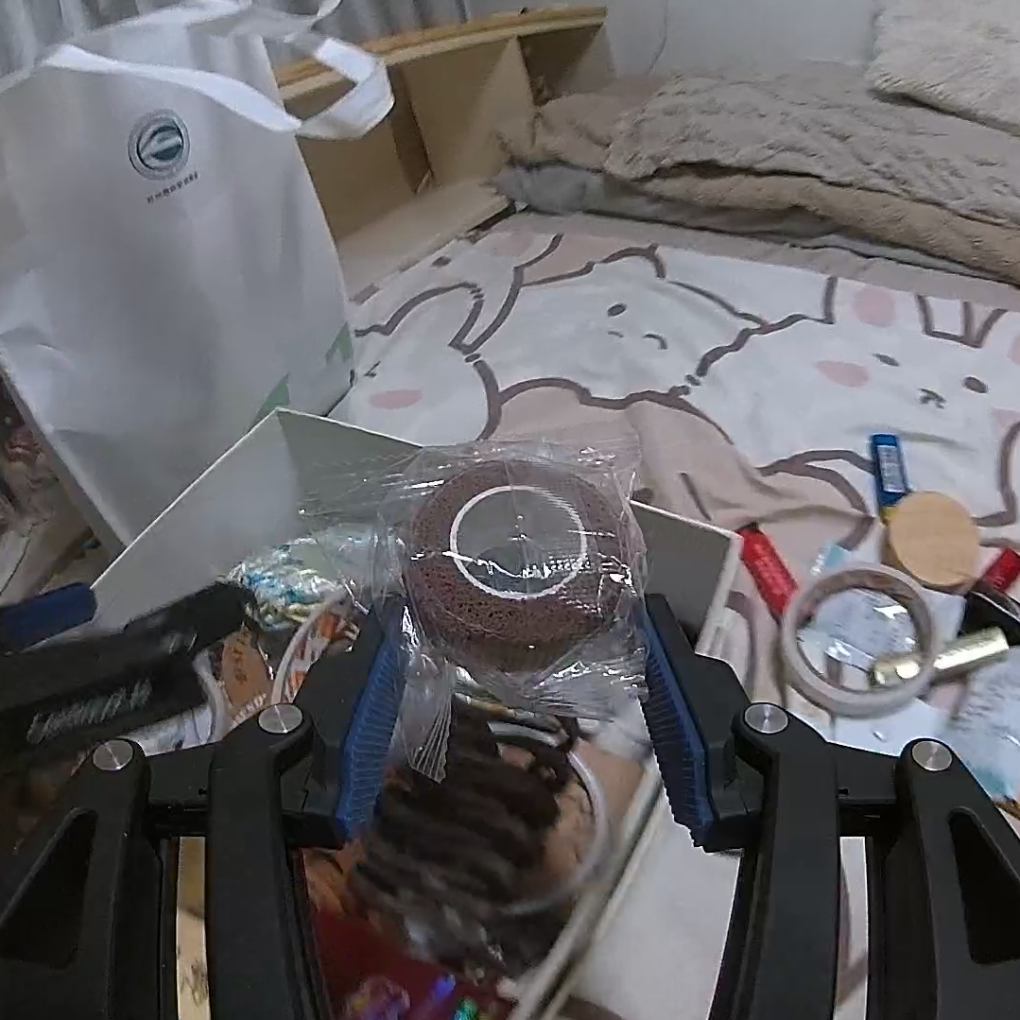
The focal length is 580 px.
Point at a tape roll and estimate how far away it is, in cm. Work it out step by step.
Pixel: (514, 571)
Edge pixels: (404, 566), (630, 566)
Apparent size = 630 - 404 = 226 px
Real size ≈ 4.7 cm
Distance from the camera = focal length × real size / apparent size = 580 × 4.7 / 226 = 12.1 cm
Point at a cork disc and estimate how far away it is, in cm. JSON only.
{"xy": [929, 533], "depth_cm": 29.1}
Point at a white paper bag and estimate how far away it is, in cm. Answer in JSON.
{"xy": [146, 264], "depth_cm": 28.8}
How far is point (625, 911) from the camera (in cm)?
19.8
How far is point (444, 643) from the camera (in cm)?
11.3
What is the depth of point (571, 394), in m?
0.48
